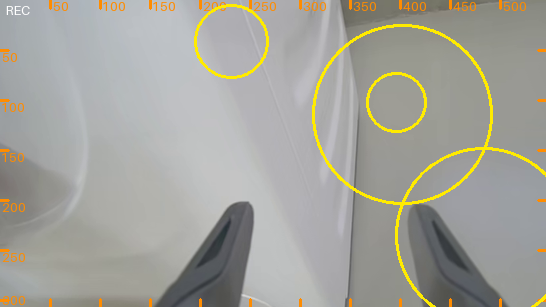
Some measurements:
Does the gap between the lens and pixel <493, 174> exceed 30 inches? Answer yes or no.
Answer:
no
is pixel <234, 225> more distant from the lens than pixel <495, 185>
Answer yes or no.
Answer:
no
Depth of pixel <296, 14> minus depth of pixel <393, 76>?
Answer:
-15.8 inches
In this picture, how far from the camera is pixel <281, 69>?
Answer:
11.1 inches
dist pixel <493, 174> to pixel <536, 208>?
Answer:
2.8 inches
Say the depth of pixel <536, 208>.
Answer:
17.5 inches
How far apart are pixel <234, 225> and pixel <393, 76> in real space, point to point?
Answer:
27.5 inches
